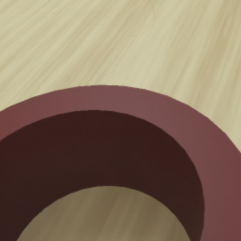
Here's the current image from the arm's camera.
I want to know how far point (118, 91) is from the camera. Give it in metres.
About 0.129 metres
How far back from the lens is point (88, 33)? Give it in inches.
About 10.3 inches
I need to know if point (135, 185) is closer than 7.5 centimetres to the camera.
No
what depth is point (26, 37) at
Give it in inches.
About 10.7 inches
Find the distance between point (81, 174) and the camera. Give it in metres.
About 0.149 metres
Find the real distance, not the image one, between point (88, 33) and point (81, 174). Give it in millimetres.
About 146 millimetres
